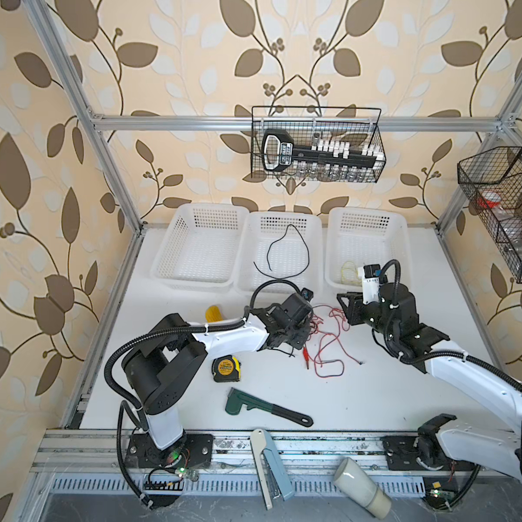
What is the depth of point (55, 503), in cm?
69.8
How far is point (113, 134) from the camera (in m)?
0.985
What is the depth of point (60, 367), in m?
0.834
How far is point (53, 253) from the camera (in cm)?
79.9
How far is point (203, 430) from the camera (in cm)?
79.2
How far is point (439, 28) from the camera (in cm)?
76.4
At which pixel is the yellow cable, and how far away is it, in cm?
(341, 268), 108.0 cm
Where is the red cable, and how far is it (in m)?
(336, 336), 0.938 m
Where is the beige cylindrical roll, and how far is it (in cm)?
(349, 478), 67.5 cm
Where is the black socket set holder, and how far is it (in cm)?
(279, 154), 86.1 cm
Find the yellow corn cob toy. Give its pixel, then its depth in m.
(212, 313), 0.947 m
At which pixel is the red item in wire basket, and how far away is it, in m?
(488, 199), 0.820 m
